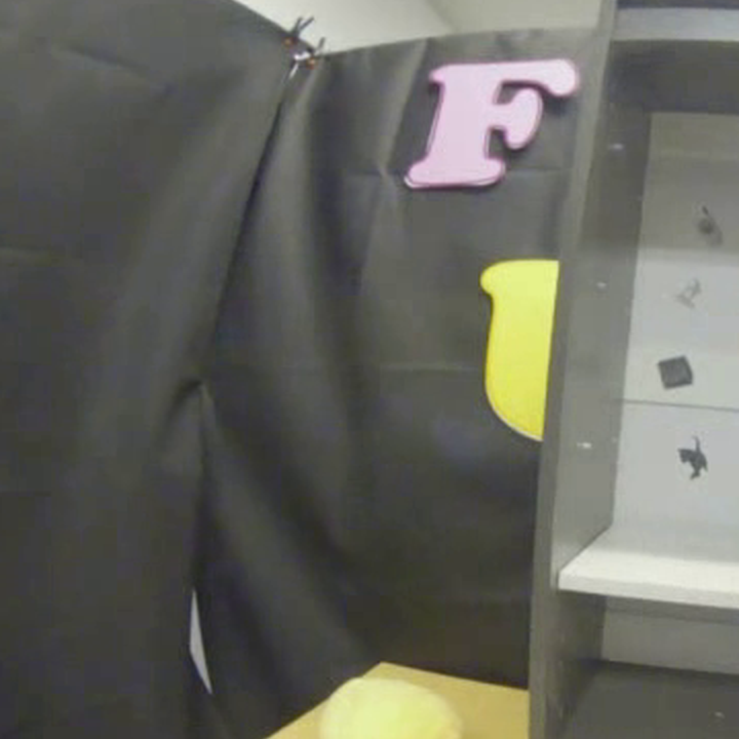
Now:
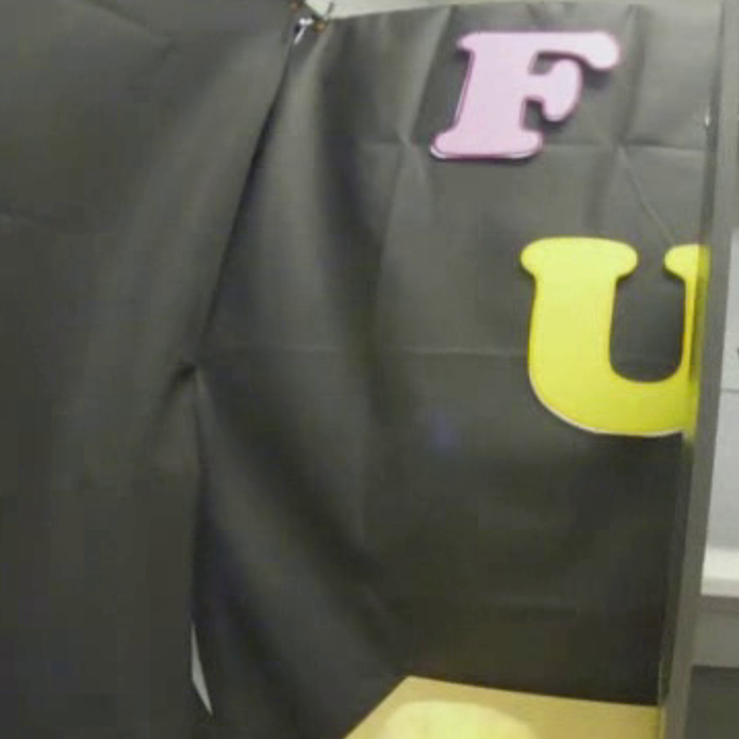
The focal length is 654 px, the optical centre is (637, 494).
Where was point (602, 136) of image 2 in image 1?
[562, 161]
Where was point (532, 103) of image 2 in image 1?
[495, 132]
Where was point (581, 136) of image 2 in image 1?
[542, 161]
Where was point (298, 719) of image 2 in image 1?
[284, 699]
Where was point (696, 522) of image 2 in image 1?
[548, 525]
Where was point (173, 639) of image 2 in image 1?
[174, 621]
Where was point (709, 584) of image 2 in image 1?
[584, 583]
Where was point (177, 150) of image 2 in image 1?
[181, 187]
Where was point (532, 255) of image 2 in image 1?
[491, 277]
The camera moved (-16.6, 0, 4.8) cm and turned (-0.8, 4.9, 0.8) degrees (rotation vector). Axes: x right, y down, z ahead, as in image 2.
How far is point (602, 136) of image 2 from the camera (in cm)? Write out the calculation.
Match in image 1: (562, 161)
Lens distortion: too large to triangulate
Estimated depth ~ 93.2 cm
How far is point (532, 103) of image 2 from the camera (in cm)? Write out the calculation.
Match in image 1: (495, 132)
Lens distortion: too large to triangulate
Estimated depth ~ 92.7 cm
